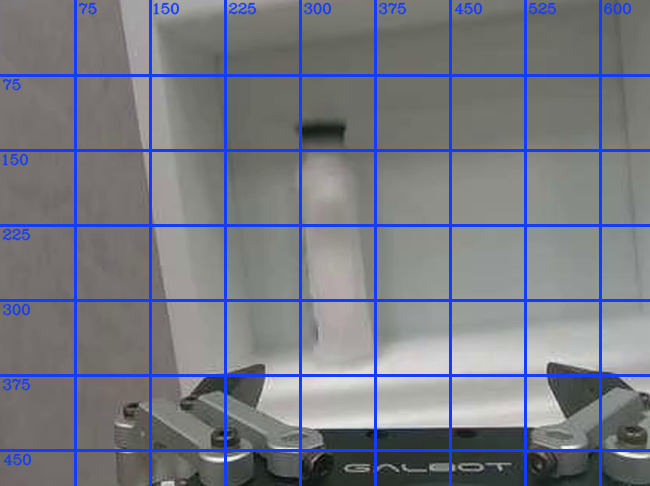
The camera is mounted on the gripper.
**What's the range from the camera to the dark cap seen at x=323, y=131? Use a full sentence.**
The z-distance from the camera to the dark cap seen at x=323, y=131 is 0.361 m.

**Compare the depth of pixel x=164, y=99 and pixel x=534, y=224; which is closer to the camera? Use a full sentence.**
Of the two, pixel x=164, y=99 and pixel x=534, y=224, the one nearest the camera is pixel x=164, y=99.

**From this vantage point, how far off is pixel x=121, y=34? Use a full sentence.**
Measured from the camera, pixel x=121, y=34 is 0.433 m away.

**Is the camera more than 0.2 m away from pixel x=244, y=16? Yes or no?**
Yes.

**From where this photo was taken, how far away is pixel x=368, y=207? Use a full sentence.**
Seen from the camera, pixel x=368, y=207 lies at a depth of 0.413 m.

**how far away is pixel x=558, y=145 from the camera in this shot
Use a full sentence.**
Seen from the camera, pixel x=558, y=145 lies at a depth of 0.388 m.

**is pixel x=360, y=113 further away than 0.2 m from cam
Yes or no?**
Yes.

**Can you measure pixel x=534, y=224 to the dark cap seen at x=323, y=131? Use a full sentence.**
The distance separating pixel x=534, y=224 and the dark cap seen at x=323, y=131 is roughly 0.155 m.

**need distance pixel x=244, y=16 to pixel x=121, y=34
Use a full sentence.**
The actual distance between pixel x=244, y=16 and pixel x=121, y=34 is close to 0.145 m.

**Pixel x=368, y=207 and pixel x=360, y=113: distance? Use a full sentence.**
The direct distance between pixel x=368, y=207 and pixel x=360, y=113 works out to 0.063 m.

